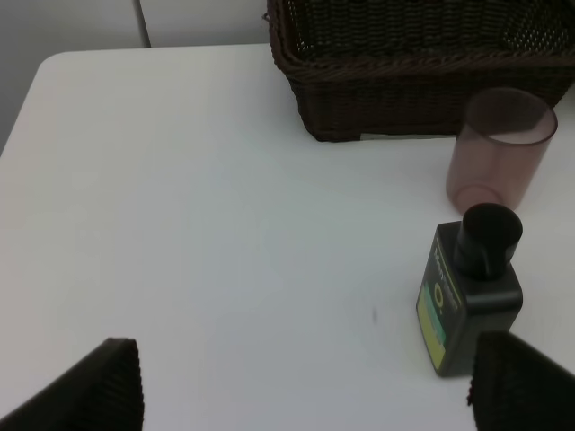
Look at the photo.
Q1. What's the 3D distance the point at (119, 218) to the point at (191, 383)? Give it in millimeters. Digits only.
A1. 174

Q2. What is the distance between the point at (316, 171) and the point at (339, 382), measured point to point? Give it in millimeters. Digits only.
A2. 209

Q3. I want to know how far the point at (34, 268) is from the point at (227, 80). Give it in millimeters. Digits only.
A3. 291

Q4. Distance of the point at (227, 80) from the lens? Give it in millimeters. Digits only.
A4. 619

